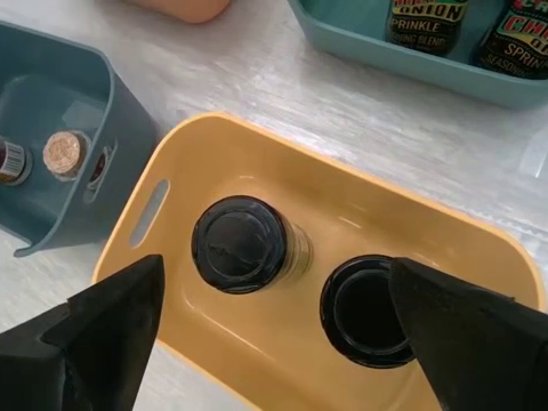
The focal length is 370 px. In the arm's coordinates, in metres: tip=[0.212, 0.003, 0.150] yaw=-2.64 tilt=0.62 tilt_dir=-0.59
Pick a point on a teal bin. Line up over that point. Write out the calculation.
Teal bin: pixel (30, 86)
Where the gripper would land: (327, 272)
Error right in the image ~ -0.268 m
Error up in the image ~ 0.173 m
Image right, in the arm's axes = (cos(yaw), sin(yaw)) = (cos(-2.64), sin(-2.64)) = (-0.877, -0.481)
Image up, in the arm's axes = (-sin(yaw), cos(yaw)) = (0.481, -0.877)
Move = error right * image right + error up * image up = -0.268 * (-0.877, -0.481) + 0.173 * (0.481, -0.877) = (0.318, -0.023) m
Target = tip + move = (0.212, 0.003) + (0.318, -0.023) = (0.530, -0.020) m
Length of the move = sqrt(0.318**2 + (-0.023)**2) = 0.319 m
Lined up to begin with (within 0.02 m)? 0.319 >= 0.02, so no
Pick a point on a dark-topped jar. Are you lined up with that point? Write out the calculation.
Dark-topped jar: pixel (251, 247)
Where the gripper would land: (327, 272)
Error right in the image ~ -0.022 m
Error up in the image ~ 0.010 m
Image right, in the arm's axes = (cos(yaw), sin(yaw)) = (cos(-2.64), sin(-2.64)) = (-0.877, -0.481)
Image up, in the arm's axes = (-sin(yaw), cos(yaw)) = (0.481, -0.877)
Move = error right * image right + error up * image up = -0.022 * (-0.877, -0.481) + 0.010 * (0.481, -0.877) = (0.024, 0.002) m
Target = tip + move = (0.212, 0.003) + (0.024, 0.002) = (0.236, 0.005) m
Length of the move = sqrt(0.024**2 + 0.002**2) = 0.024 m
Lined up (within 0.02 m)? 0.024 >= 0.02, so no
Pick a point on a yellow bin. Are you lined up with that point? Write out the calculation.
Yellow bin: pixel (251, 338)
Where the gripper would land: (327, 272)
Error right in the image ~ -0.053 m
Error up in the image ~ -0.044 m
Image right, in the arm's axes = (cos(yaw), sin(yaw)) = (cos(-2.64), sin(-2.64)) = (-0.877, -0.481)
Image up, in the arm's axes = (-sin(yaw), cos(yaw)) = (0.481, -0.877)
Move = error right * image right + error up * image up = -0.053 * (-0.877, -0.481) + (-0.044) * (0.481, -0.877) = (0.025, 0.064) m
Target = tip + move = (0.212, 0.003) + (0.025, 0.064) = (0.237, 0.067) m
Length of the move = sqrt(0.025**2 + 0.064**2) = 0.069 m
Lined up (within 0.02 m)? 0.069 >= 0.02, so no
